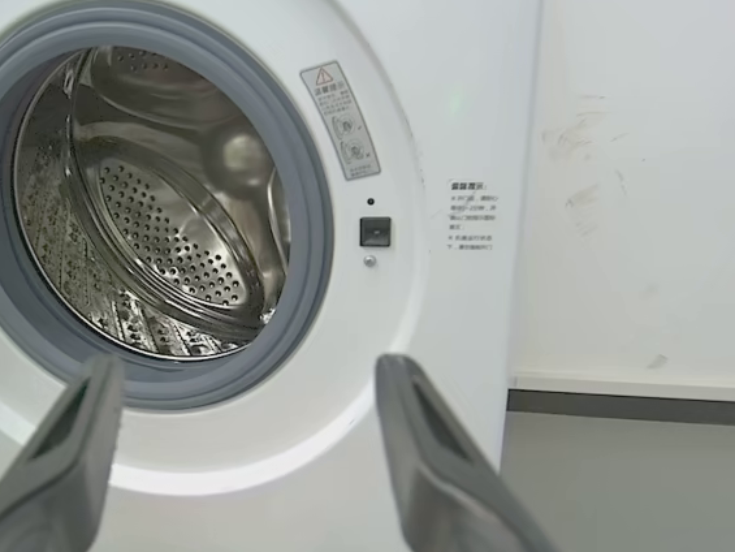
Query: How much farther than the point at (234, 409) is the dark skirting strip located at (712, 409) from the camera?
Options: 0.327 metres | 0.596 metres | 0.179 metres | 1.086 metres
Result: 0.596 metres
Query: Please tell me the depth of the point at (403, 276) as seen from the camera.
Options: 0.487 metres | 1.013 metres
Result: 0.487 metres
Query: dist the point at (234, 409) to the dark skirting strip located at (712, 409)?
Options: 0.465 metres | 0.899 metres
Result: 0.899 metres
Query: how far is the point at (403, 276) from the point at (433, 39) in real life
Options: 0.545 metres | 0.086 metres | 0.295 metres | 0.159 metres
Result: 0.159 metres
Query: Estimate the extra distance from the camera to the point at (725, 14) compared with the point at (374, 108).
Options: 0.265 metres | 0.073 metres | 0.138 metres | 0.505 metres
Result: 0.505 metres
Query: Estimate depth: the point at (584, 39).
Options: 0.981 metres | 0.684 metres
Result: 0.981 metres
